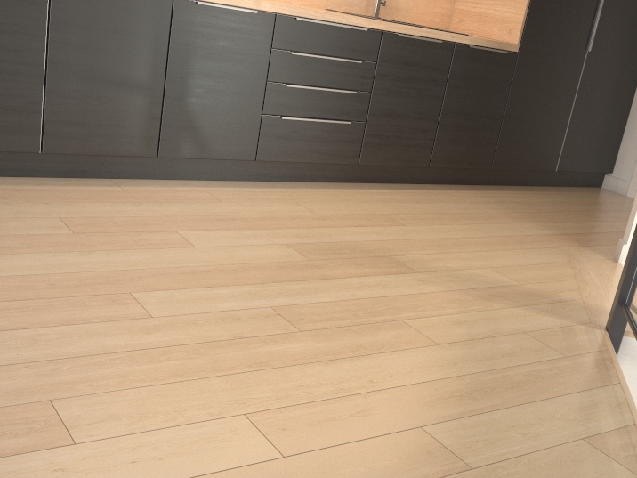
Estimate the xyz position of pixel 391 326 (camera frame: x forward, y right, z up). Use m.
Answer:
(2.41, 0.23, -0.27)

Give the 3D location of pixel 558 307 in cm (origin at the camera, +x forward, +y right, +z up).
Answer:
(283, 87, -25)

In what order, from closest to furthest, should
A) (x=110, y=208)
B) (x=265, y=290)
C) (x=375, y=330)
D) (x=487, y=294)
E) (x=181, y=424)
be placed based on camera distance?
(x=181, y=424) → (x=375, y=330) → (x=265, y=290) → (x=487, y=294) → (x=110, y=208)

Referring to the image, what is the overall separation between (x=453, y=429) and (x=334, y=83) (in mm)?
2425

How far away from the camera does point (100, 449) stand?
5.10 ft

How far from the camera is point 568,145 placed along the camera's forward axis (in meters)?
5.05

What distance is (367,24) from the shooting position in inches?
155

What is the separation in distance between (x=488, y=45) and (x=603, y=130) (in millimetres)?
1281

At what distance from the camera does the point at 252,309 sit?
7.73ft

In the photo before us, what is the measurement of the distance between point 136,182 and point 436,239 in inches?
53.2

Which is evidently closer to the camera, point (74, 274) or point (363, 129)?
point (74, 274)

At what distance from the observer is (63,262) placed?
8.13 ft

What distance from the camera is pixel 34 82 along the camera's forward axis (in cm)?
317

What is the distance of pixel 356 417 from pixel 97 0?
215 centimetres

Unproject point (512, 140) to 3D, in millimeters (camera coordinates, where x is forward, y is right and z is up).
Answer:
(4756, 1171, 597)

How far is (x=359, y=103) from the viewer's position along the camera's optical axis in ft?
13.3

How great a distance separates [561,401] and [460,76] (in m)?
2.64

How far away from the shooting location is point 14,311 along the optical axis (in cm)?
208

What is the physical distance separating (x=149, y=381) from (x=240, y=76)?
209 cm

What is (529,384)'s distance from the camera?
2.16 meters

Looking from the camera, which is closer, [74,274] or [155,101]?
[74,274]

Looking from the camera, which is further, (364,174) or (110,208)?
(364,174)

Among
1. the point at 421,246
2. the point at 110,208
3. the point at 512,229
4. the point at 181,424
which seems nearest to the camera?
the point at 181,424
